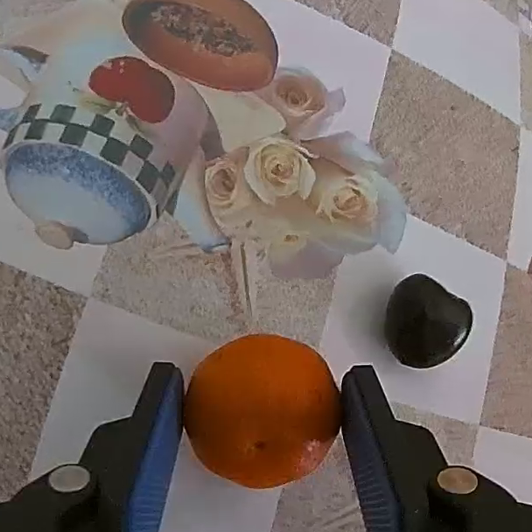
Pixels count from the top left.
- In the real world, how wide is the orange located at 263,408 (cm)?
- I'd estimate 3.5 centimeters.
